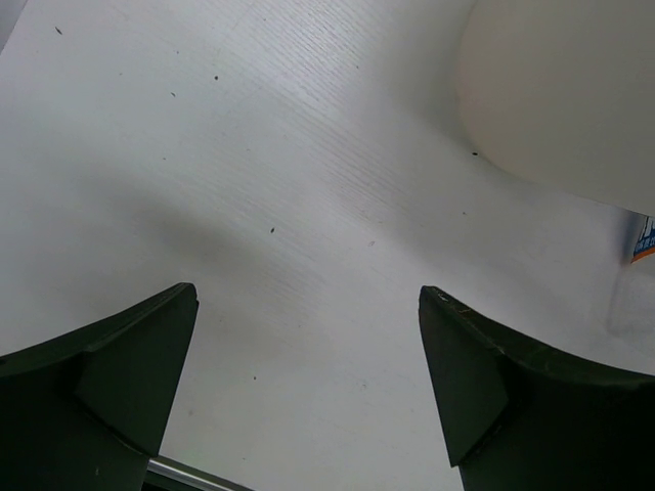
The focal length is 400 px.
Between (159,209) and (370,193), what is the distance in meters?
0.146

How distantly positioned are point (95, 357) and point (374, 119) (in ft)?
0.772

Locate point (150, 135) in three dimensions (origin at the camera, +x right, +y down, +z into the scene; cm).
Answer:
(-10.7, -7.2, 25.3)

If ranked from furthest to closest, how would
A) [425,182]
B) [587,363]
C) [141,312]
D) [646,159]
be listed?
[425,182] > [646,159] > [141,312] > [587,363]

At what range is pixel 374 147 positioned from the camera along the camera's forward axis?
27.9cm

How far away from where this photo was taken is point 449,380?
4.53 inches

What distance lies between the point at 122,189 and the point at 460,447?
24.3 cm

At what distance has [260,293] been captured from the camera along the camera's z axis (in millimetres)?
296

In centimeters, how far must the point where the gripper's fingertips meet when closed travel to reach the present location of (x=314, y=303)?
15.8

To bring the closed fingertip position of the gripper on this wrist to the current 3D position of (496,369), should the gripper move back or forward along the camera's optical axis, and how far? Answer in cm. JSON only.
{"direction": "back", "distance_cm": 6.6}

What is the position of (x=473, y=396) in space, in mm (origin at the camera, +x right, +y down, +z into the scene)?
(37, 36, 97)

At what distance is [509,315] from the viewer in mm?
340

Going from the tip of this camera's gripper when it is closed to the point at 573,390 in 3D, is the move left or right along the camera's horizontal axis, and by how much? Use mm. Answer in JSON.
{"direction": "right", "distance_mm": 42}

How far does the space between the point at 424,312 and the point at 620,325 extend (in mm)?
330

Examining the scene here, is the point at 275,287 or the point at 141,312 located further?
the point at 275,287

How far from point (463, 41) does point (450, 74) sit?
0.071 ft

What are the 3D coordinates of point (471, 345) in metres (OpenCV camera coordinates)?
(0.037, 0.023, 0.097)

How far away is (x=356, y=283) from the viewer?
1.008ft

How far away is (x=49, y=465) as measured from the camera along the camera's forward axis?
2.91 inches

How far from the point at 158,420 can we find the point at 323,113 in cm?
21.2

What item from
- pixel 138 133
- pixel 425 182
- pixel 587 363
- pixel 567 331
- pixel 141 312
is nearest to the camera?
pixel 587 363

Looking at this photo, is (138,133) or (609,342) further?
(609,342)

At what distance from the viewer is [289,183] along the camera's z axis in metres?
0.277

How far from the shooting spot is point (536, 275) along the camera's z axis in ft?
1.093

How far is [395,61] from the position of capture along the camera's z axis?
0.266m

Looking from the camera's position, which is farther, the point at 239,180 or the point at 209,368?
the point at 209,368

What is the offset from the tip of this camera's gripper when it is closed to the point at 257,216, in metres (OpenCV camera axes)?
(-0.038, -0.040, 0.130)
